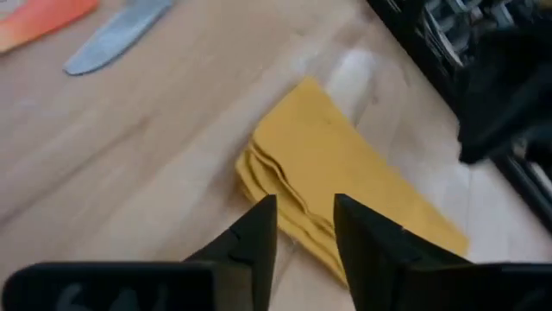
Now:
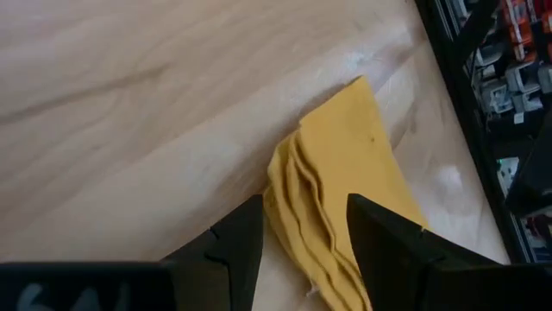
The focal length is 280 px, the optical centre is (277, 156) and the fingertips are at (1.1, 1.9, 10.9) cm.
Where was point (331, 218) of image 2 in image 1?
[299, 192]
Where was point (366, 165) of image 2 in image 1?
[326, 144]
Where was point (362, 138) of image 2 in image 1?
[318, 123]
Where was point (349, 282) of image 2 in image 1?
[326, 234]
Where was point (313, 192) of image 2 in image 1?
[277, 174]
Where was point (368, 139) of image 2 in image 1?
[325, 123]
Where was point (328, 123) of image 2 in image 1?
[283, 120]
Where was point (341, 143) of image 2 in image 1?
[298, 132]
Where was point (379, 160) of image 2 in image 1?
[340, 136]
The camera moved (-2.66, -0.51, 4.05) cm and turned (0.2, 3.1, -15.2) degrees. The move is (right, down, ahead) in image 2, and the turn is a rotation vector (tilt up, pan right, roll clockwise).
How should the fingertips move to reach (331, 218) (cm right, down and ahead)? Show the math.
Same point in image 1: (299, 192)
Lens distortion: small
Corrected for the turn = (299, 192) rotated by (-0.2, -3.1, 15.2) degrees = (274, 195)
Shift in x = 274 - 331 = -57 px
Pixels from centre = 274 - 277 = -3 px
Depth = (focal length * move right - pixels from centre * move ahead) / shift = (280 * (-2.66) - (-3) * 4.05) / (-57) = (-744.8 - (-12.15)) / (-57) = -732.65 / (-57) = 12.9 cm
Right of the camera = (x - centre x) * depth / focal length = (331 - 277) * 12.9 / 280 = 2.5 cm
Down from the camera = (y - centre y) * depth / focal length = (218 - 156) * 12.9 / 280 = 2.9 cm
From the fingertips = (right, down, depth) - fingertips = (2.5, 2.9, 12.9) - (1.1, 1.9, 10.9) = (1.4, 1.0, 2.0) cm
Would closing now pinch that exact spot? maybe
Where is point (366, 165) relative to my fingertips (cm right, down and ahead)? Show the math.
Same point in image 1: (326, 144)
Lens distortion: small
Corrected for the turn = (326, 144) rotated by (-0.2, -3.1, 15.2) degrees = (312, 156)
Shift in x = 312 - 366 = -54 px
Pixels from centre = 312 - 277 = 35 px
Depth = (focal length * move right - pixels from centre * move ahead) / shift = (280 * (-2.66) - 35 * 4.05) / (-54) = (-744.8 - 141.75) / (-54) = -886.55 / (-54) = 16.4 cm
Right of the camera = (x - centre x) * depth / focal length = (366 - 277) * 16.4 / 280 = 5.2 cm
Down from the camera = (y - centre y) * depth / focal length = (165 - 156) * 16.4 / 280 = 0.5 cm
From the fingertips = (right, down, depth) - fingertips = (5.2, 0.5, 16.4) - (1.1, 1.9, 10.9) = (4.1, -1.4, 5.5) cm
Would closing now pinch that exact spot? no
